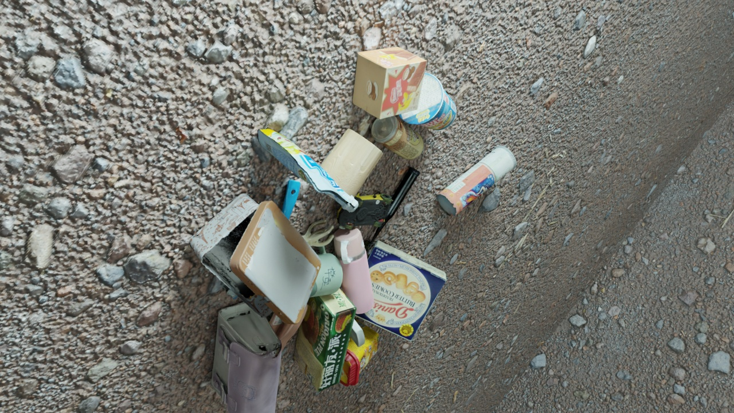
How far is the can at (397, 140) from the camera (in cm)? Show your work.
Edge pixels: (373, 122), (422, 151)
Physical span across the view ≈ 11.0 cm
Apparent span = √((422 - 373)² + (151 - 122)²) = 57 px
Focal length ≈ 530 px
Depth = focal length × physical span / apparent span = 530 × 11.0 / 57 = 102.3 cm
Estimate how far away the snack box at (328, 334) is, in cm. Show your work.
Edge pixels: (341, 290), (316, 390)
Physical span across the view ≈ 22.7 cm
Apparent span = √((341 - 316)² + (390 - 290)²) = 103 px
Depth = focal length × physical span / apparent span = 530 × 22.7 / 103 = 116.8 cm
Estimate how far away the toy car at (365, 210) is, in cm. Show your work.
Edge pixels: (337, 213), (389, 209)
Physical span across the view ≈ 10.7 cm
Apparent span = √((389 - 337)² + (213 - 209)²) = 52 px
Depth = focal length × physical span / apparent span = 530 × 10.7 / 52 = 109.1 cm
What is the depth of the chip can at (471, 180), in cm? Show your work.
Edge pixels: (442, 208), (511, 152)
Physical span across the view ≈ 22.0 cm
Apparent span = √((511 - 442)² + (208 - 152)²) = 89 px
Depth = focal length × physical span / apparent span = 530 × 22.0 / 89 = 131.0 cm
